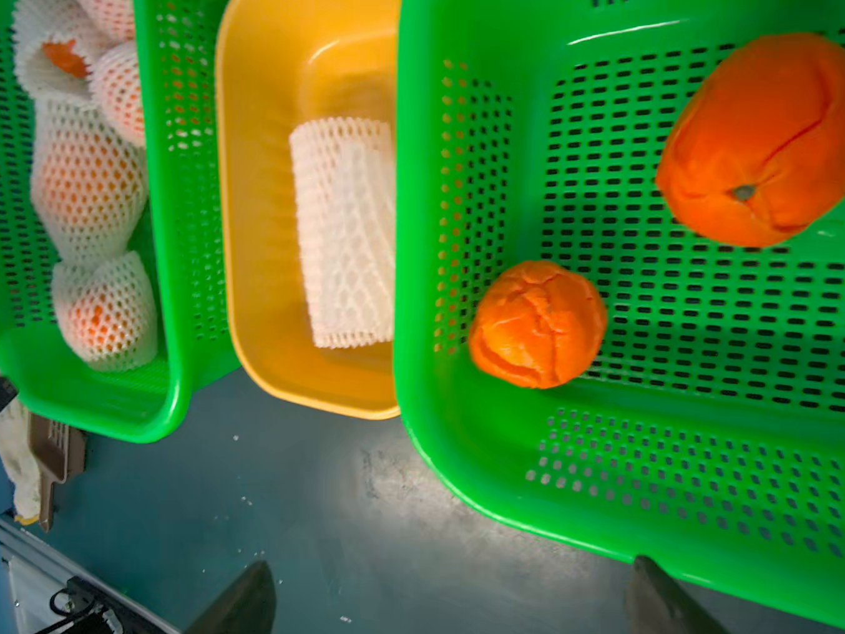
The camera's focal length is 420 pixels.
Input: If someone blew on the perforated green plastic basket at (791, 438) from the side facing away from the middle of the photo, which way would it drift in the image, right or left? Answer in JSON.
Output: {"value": "left"}
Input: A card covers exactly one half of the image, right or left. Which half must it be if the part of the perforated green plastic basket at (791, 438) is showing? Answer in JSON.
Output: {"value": "left"}
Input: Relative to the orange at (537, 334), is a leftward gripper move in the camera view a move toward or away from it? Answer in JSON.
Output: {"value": "away from"}
